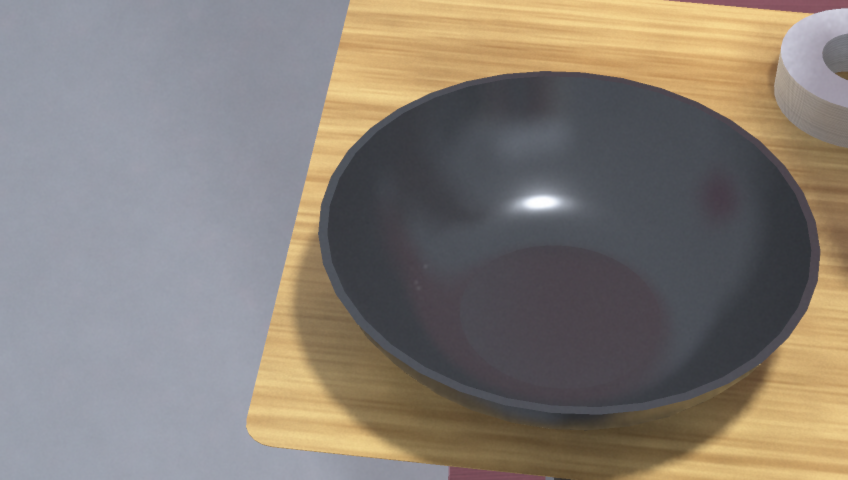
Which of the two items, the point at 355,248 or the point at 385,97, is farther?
the point at 385,97

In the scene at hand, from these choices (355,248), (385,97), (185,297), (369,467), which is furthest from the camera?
(185,297)

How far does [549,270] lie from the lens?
2.355 ft

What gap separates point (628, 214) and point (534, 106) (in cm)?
5.1

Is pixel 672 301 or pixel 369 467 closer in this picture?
pixel 672 301

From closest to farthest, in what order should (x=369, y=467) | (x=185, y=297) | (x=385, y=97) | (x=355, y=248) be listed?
(x=355, y=248) → (x=385, y=97) → (x=369, y=467) → (x=185, y=297)

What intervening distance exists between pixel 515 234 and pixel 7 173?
1.38 meters

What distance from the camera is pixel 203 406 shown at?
5.960 ft

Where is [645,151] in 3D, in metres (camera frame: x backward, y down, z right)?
(-0.732, -0.032, 0.079)

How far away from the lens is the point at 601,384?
26.72 inches

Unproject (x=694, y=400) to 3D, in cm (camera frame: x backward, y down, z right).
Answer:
(-62.5, 4.9, 8.3)

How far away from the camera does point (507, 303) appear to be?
705mm

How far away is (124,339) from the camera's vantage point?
1874 millimetres

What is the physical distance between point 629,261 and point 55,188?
137.3 cm

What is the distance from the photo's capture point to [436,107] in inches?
28.47

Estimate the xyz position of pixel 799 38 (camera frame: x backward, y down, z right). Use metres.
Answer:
(-0.793, -0.078, 0.145)

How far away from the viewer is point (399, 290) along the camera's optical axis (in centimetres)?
69.7

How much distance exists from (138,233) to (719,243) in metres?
1.32

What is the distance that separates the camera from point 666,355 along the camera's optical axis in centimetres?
68.8

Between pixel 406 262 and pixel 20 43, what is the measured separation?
1.56 meters

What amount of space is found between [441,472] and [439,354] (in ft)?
3.60

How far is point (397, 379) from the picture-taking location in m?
0.68
